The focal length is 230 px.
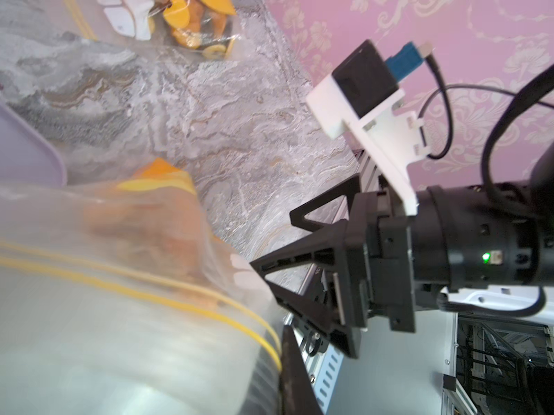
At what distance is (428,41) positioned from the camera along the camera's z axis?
38.4 centimetres

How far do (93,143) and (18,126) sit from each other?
0.149 feet

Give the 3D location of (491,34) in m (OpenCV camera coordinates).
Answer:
(0.326, -0.246, 0.345)

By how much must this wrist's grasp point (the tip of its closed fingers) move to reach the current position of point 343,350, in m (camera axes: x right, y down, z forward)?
(0.034, 0.021, 0.026)

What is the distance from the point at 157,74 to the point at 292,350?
0.294 metres

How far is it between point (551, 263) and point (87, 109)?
33.8cm

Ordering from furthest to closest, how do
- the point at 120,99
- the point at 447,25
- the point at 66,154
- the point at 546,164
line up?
the point at 447,25, the point at 120,99, the point at 66,154, the point at 546,164

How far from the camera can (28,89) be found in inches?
7.50

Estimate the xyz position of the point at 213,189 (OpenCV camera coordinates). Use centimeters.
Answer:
(-7.5, -2.0, 27.9)

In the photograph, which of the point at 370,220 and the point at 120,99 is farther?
the point at 120,99

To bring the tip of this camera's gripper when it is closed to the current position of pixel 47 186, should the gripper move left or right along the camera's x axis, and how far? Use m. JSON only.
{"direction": "left", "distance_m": 0.174}

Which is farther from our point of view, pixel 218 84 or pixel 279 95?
pixel 279 95

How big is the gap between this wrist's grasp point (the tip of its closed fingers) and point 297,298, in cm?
5.3

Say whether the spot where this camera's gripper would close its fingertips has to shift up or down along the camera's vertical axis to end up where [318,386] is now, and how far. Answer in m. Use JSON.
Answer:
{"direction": "down", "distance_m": 0.183}

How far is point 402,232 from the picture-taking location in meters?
0.110

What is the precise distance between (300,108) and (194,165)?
0.231 m

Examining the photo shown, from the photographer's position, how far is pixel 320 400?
1.055 ft

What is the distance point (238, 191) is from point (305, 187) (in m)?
0.127

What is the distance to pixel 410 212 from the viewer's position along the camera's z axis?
131 mm

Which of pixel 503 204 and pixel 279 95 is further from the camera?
pixel 279 95

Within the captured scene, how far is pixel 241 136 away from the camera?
0.320m

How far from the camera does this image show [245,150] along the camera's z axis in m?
0.320

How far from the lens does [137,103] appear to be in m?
0.242

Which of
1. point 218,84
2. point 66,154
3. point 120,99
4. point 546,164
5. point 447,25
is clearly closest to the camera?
point 546,164

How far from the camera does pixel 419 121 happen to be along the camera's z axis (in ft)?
0.464

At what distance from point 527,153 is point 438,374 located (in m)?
0.504

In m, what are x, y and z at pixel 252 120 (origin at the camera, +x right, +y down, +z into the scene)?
(-0.036, -0.118, 0.337)
